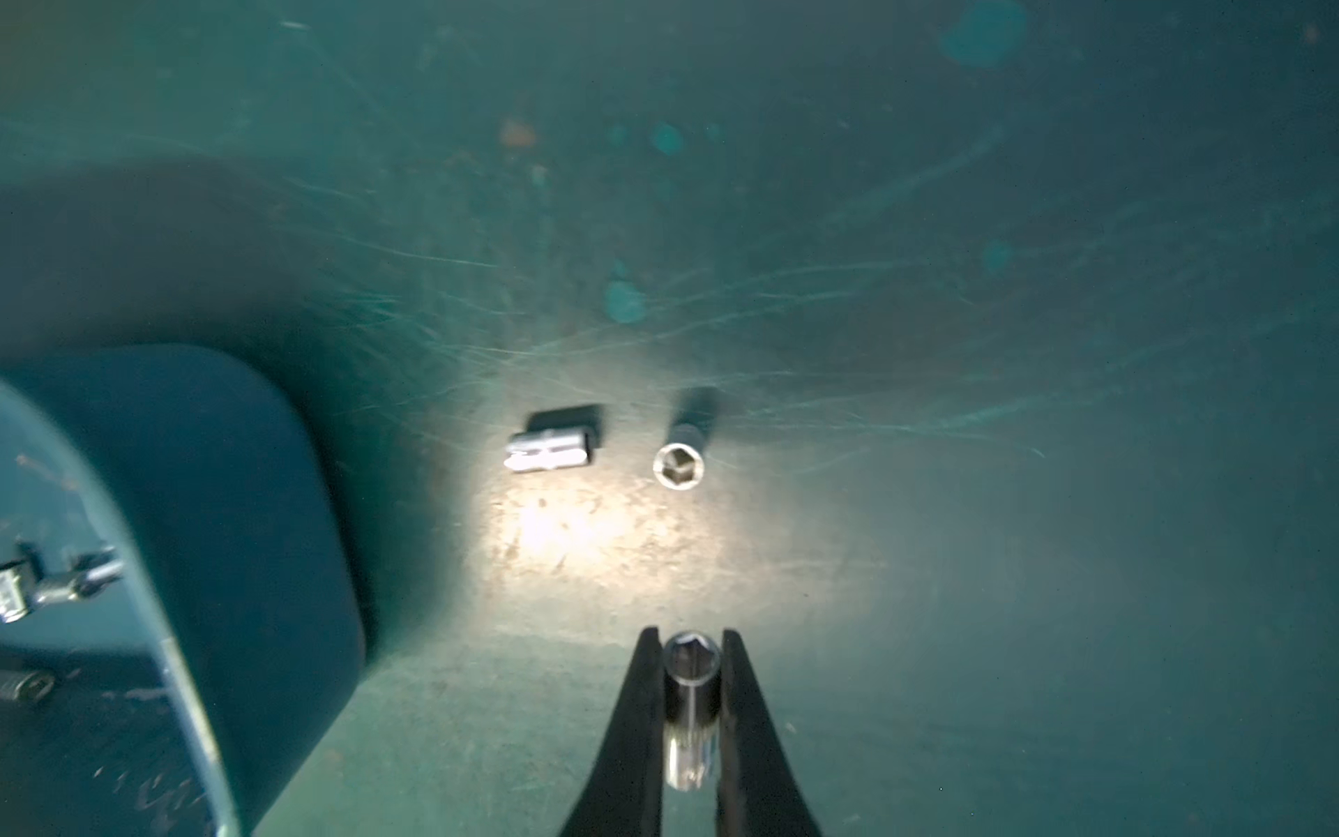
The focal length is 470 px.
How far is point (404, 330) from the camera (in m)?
0.157
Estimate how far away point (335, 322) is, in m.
0.159
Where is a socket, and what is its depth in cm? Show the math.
Pixel: (691, 695)
Edge pixels: (692, 632), (692, 790)
Size in the image = 790 - 632 = 158 px
Actual size ≈ 3.0 cm
Distance = focal length * actual size / size in the image = 470 * 3.0 / 158 = 8.9 cm
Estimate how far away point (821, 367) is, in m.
0.145
